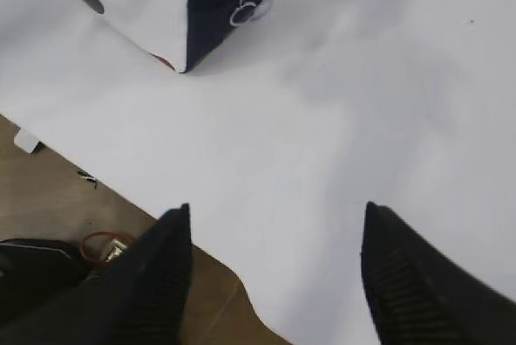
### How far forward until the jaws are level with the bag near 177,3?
Around 30.7 centimetres.

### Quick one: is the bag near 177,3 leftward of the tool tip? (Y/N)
Y.

